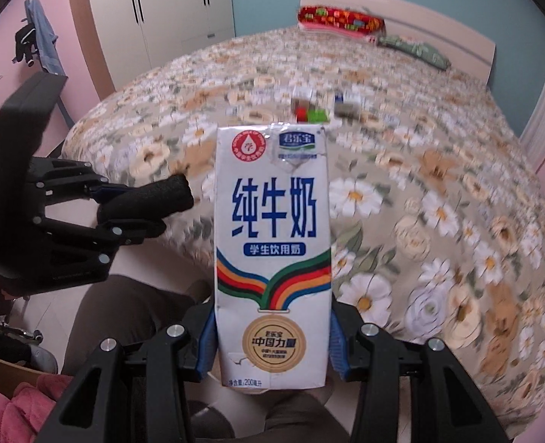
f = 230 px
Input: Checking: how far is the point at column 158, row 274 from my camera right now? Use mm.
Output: 841 mm
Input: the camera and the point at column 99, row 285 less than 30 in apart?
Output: Yes
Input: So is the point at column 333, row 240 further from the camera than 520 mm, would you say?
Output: No
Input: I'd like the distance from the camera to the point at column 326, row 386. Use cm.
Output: 57.7 cm
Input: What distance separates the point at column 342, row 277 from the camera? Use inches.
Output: 10.7 in
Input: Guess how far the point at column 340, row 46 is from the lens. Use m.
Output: 1.094 m
